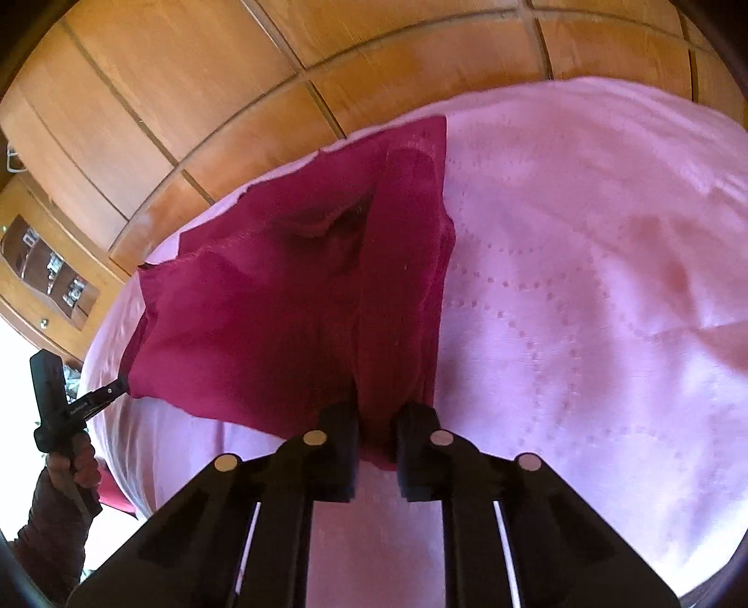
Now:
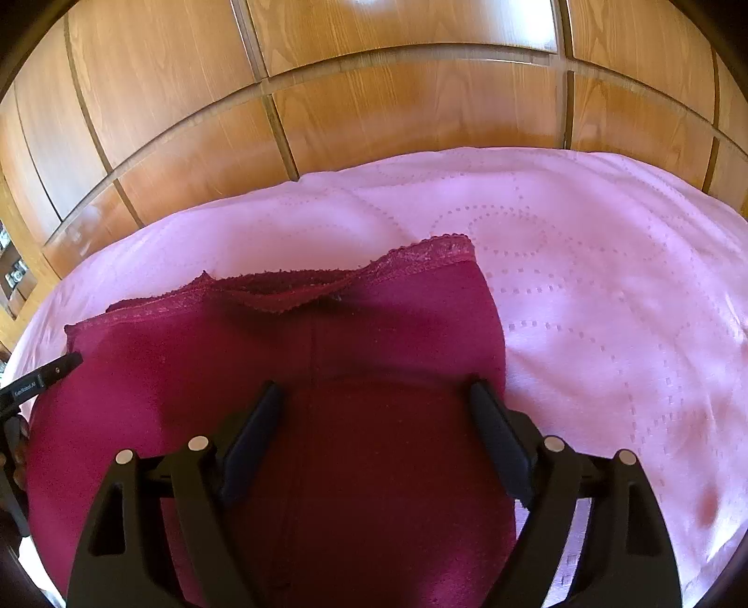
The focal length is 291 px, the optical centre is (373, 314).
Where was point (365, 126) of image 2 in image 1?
[388, 91]
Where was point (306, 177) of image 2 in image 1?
[351, 135]
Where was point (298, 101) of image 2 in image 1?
[332, 81]
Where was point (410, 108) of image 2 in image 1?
[419, 72]
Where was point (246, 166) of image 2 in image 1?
[301, 137]
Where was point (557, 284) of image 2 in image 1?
[523, 157]
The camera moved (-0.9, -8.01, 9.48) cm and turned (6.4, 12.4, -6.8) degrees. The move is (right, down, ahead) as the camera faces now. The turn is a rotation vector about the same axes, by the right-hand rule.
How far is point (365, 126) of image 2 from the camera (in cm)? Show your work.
In image 1: (388, 91)
Lens distortion: too large to triangulate
Depth ≈ 30.7 cm
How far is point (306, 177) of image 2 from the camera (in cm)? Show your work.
In image 1: (351, 135)
Lens distortion: too large to triangulate
Depth ≈ 30.8 cm
